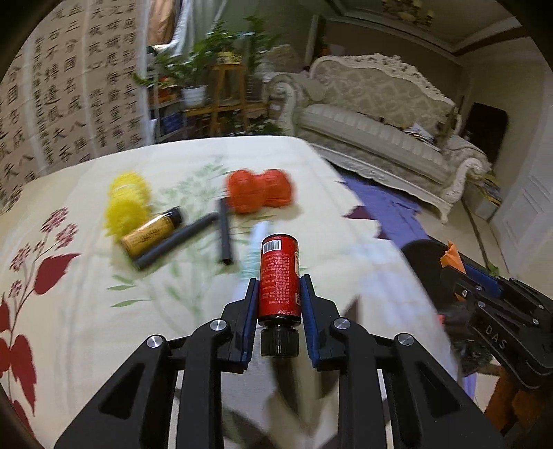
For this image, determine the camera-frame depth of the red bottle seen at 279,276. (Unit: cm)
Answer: 10.8 cm
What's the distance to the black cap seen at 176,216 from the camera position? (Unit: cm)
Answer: 19.0 cm
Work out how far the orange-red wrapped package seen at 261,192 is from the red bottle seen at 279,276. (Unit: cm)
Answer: 12.4 cm
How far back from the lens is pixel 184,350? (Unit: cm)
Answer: 6.6 cm
